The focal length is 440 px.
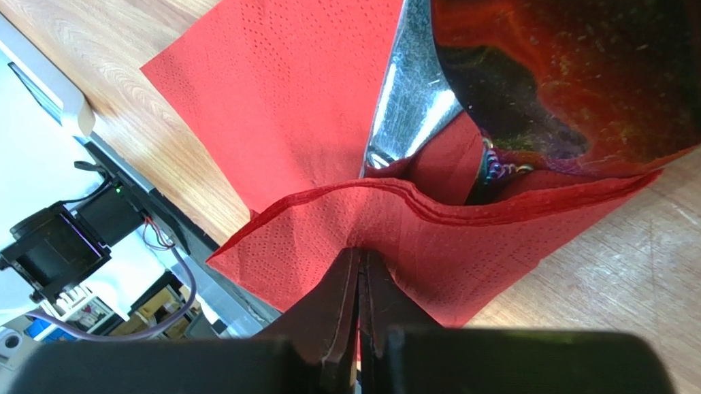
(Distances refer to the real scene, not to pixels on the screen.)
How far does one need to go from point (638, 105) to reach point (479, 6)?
29 mm

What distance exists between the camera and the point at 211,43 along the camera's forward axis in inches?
6.24

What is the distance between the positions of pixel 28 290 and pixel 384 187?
0.500 m

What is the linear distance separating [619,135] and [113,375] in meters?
0.076

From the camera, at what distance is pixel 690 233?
77 mm

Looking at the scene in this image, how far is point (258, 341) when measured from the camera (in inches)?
1.33

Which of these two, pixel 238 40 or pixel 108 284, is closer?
pixel 238 40

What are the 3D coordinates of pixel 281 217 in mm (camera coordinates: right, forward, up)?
(-22, 144, -7)

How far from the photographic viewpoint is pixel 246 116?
7.01 inches

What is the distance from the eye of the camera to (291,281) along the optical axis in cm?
15.2

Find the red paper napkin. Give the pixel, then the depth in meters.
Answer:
(286, 75), 0.139 meters

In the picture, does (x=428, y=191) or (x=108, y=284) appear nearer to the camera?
(x=428, y=191)

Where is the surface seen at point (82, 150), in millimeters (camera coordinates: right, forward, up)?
(-372, 613, 64)

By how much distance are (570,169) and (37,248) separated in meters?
0.545

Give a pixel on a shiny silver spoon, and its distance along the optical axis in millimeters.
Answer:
[604, 55], 64 millimeters

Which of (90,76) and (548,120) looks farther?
(90,76)

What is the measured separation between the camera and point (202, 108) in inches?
7.88

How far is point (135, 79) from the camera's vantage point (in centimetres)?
25.9

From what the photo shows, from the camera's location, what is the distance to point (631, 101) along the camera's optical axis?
0.215 feet
